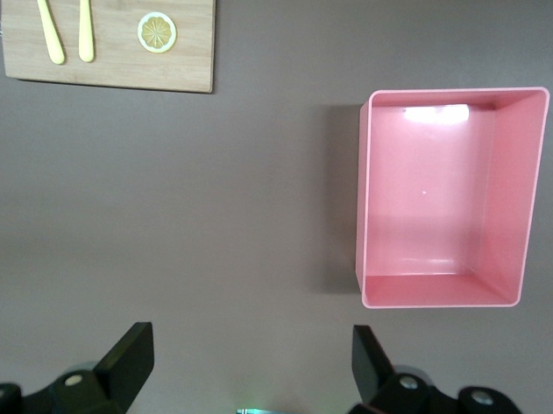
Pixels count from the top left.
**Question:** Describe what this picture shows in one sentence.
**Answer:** A robot's black gripper fingers reach in over a grey surface that holds an empty pink container and part of a wooden board with a citrus slice and two pale yellow handles on it.

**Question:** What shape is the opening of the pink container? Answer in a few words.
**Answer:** Rectangular with rounded corners

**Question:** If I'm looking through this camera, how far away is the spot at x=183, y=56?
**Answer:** 539 mm.

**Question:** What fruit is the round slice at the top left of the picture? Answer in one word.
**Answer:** Lemon

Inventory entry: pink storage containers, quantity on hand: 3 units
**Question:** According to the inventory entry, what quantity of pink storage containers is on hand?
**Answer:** The entry lists 3 units on hand.

